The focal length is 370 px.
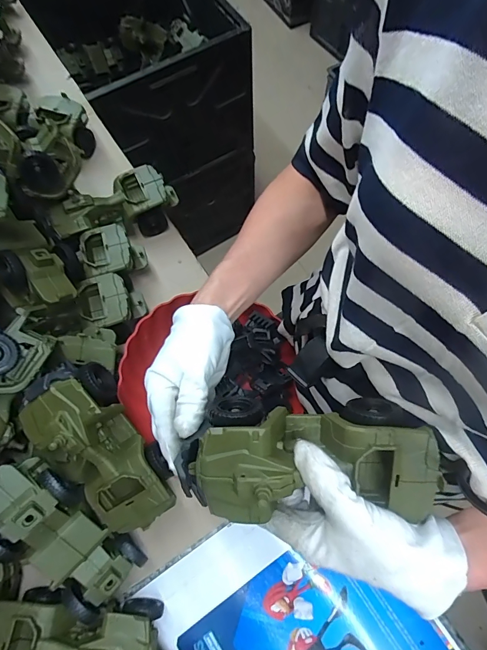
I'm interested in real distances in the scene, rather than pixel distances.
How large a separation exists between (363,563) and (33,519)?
1.024 ft

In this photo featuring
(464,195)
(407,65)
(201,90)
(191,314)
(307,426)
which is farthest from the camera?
(201,90)

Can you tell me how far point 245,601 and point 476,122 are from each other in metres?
0.51

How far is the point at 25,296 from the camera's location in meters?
0.47

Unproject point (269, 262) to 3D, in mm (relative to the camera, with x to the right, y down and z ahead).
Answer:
(28, -61, 380)

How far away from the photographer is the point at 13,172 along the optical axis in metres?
0.52

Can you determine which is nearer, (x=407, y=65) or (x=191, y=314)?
(x=407, y=65)

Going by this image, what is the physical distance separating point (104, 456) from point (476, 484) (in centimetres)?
34.4

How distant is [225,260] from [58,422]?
0.22 meters

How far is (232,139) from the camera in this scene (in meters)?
1.10

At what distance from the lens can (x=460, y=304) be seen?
0.640 ft

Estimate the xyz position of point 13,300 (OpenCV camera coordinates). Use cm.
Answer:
(-27.3, -2.5, 46.8)

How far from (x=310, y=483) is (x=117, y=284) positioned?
1.280 feet

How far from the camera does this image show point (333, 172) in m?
0.35

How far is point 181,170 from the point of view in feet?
3.58

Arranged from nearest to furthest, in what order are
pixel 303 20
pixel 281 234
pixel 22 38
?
pixel 281 234
pixel 22 38
pixel 303 20

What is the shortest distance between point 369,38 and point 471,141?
0.397ft

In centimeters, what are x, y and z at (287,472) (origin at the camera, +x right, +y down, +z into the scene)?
(3.2, 10.7, 25.3)

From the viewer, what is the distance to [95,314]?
0.54 m

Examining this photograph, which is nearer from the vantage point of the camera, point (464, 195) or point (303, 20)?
point (464, 195)

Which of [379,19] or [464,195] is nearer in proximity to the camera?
[464,195]

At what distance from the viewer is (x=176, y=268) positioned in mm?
609

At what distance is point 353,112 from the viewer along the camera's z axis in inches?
11.05
